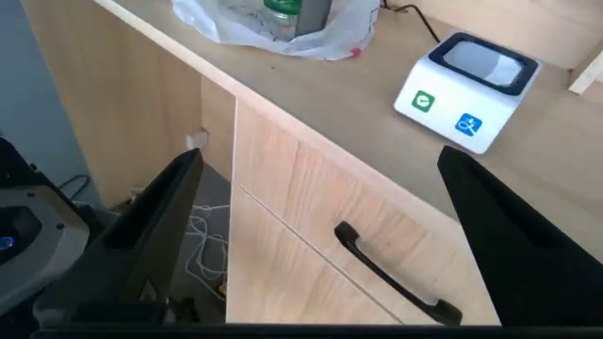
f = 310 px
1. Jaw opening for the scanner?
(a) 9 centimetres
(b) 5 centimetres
a
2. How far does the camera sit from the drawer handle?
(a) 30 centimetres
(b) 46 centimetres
a
